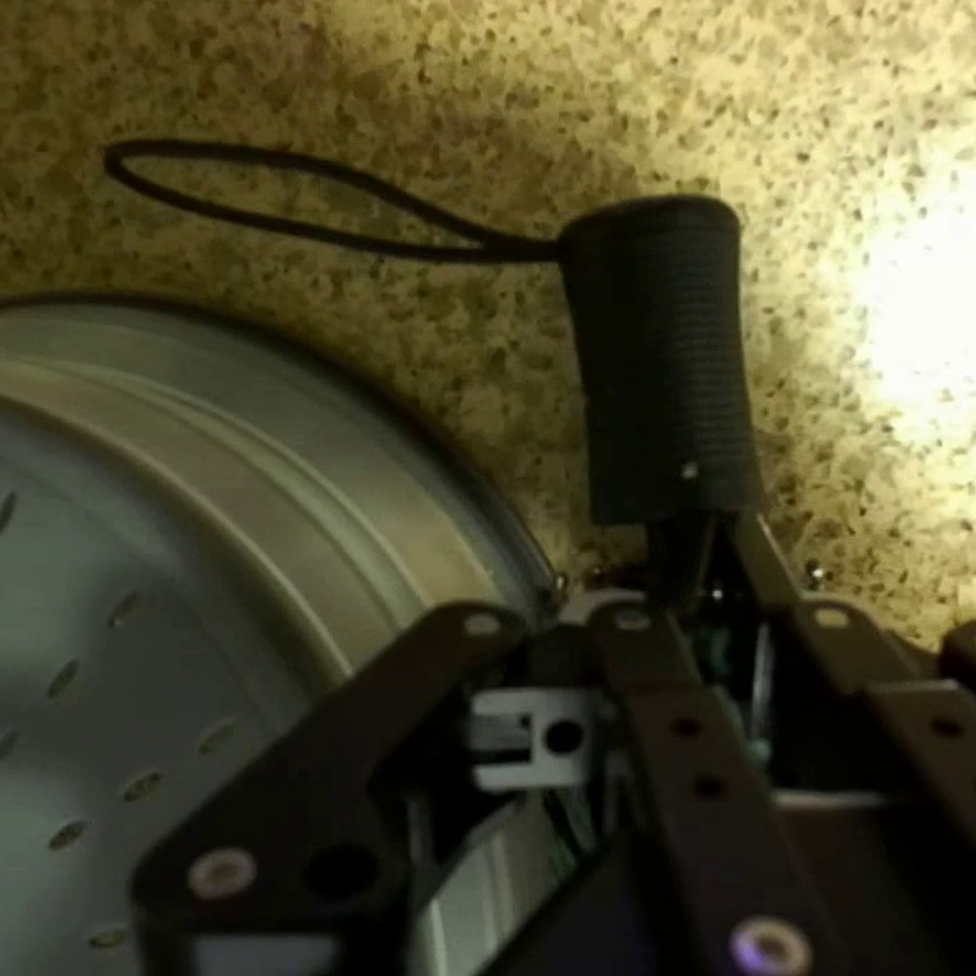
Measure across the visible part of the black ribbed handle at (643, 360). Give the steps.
True size ≈ 2.8 cm
Opposite edges: (580, 369), (740, 348)
Size in pixels = sqrt((740 - 580)^2 + (369 - 348)^2) = 161 px
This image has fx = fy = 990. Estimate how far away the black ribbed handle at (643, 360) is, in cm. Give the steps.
Distance from the camera = focal length * true size / size in pixels = 990 * 2.8 / 161 = 17.2 cm
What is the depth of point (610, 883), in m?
0.09
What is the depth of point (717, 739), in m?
0.10
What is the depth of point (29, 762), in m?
0.15
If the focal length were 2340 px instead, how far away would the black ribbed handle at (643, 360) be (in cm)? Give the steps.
Distance from the camera = focal length * true size / size in pixels = 2340 * 2.8 / 161 = 40.7 cm
